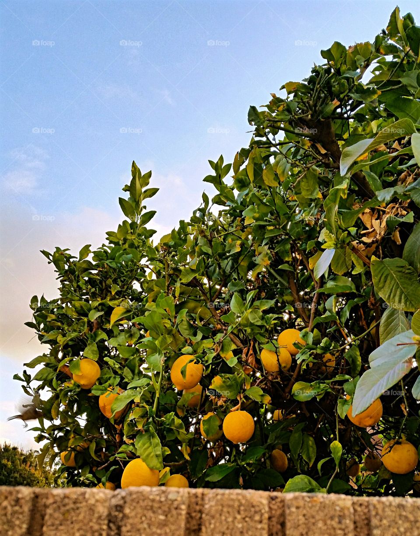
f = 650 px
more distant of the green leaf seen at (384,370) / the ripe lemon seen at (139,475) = ripe lemon
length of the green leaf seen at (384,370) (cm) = 14.6
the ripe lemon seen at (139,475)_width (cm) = 6.5
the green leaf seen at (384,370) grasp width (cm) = 5.4
